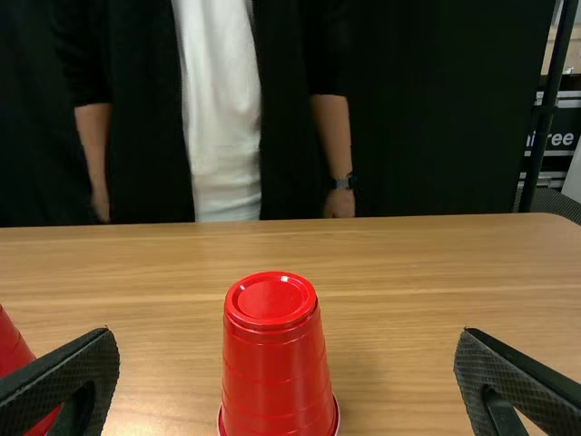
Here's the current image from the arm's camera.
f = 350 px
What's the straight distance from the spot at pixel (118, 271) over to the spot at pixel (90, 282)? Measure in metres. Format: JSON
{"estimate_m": 0.038}
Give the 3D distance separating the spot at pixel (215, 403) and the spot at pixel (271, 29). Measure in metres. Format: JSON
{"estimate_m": 0.546}
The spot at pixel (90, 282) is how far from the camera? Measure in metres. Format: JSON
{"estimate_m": 0.473}
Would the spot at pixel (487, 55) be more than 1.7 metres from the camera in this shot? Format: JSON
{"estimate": false}
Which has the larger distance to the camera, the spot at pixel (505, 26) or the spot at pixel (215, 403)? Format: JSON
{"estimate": "spot at pixel (505, 26)"}
